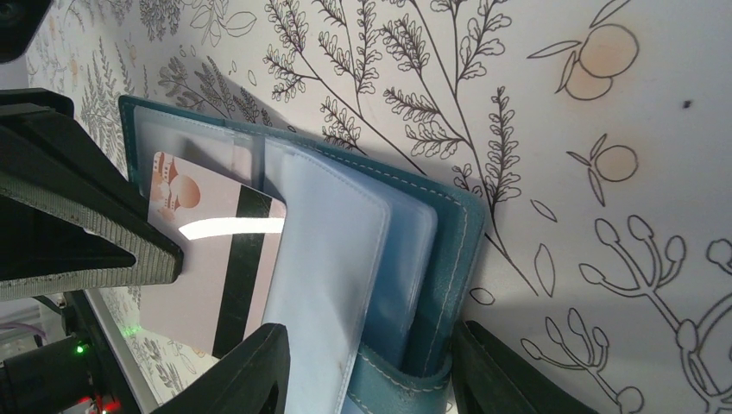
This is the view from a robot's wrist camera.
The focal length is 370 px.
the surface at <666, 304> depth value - 67 mm.
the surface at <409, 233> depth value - 87 mm.
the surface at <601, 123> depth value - 69 mm.
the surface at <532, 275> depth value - 83 mm.
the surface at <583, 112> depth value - 71 mm.
